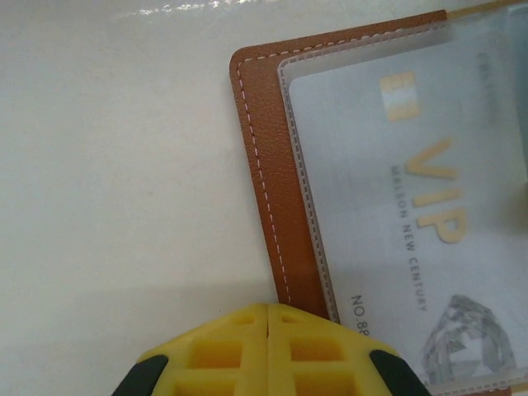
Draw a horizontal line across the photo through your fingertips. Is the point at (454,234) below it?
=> no
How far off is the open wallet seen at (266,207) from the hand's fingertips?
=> 1.3 inches
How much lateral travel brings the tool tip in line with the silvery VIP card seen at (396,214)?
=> 1.3 inches right
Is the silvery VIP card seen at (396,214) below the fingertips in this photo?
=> no
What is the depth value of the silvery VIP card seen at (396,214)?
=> 3.3 inches
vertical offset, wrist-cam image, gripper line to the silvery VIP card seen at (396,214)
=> 1.2 inches up
